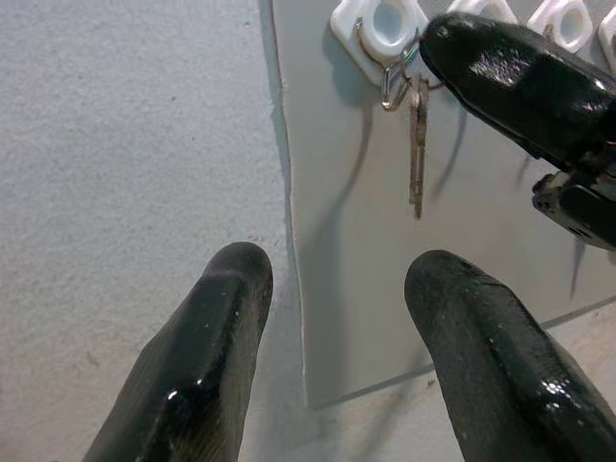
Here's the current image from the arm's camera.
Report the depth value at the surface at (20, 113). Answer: 13.8 cm.
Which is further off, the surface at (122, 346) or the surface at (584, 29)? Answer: The surface at (584, 29).
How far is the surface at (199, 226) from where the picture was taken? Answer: 17.2 cm.
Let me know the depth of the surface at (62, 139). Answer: 14.4 cm.
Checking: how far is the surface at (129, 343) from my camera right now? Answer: 17.3 cm.
